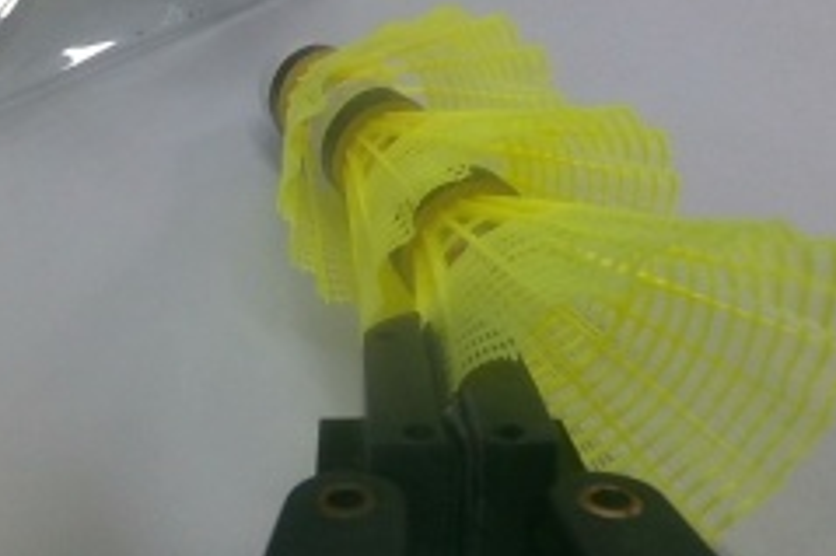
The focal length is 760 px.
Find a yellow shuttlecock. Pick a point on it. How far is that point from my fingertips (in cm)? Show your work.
Where the fingertips would meet: at (422, 389), depth ≈ 11.2 cm
Yellow shuttlecock: at (480, 208), depth ≈ 11.5 cm
Forward = object depth − fingertip depth = 11.5 − 11.2 = 0.3 cm
Right of the fingertips ≈ 0.9 cm
Down from the fingertips ≈ -2.7 cm
Distance = √(forward² + right² + down²) = √(0.3² + 0.9² + (-2.7)²) = 2.9 cm
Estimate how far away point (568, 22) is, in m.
0.23
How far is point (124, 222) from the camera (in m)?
0.19
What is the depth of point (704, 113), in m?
0.21
